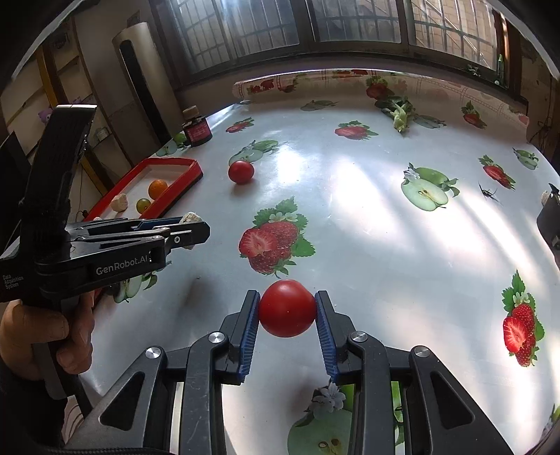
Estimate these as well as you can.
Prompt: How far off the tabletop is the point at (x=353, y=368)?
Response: 0.08 metres

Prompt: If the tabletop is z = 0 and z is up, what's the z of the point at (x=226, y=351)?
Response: 0.08 metres

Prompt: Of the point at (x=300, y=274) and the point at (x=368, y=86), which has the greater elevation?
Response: the point at (x=368, y=86)

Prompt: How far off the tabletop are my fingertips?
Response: 0.03 metres

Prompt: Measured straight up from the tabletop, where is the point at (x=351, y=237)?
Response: 0.00 metres

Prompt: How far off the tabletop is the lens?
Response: 0.16 metres

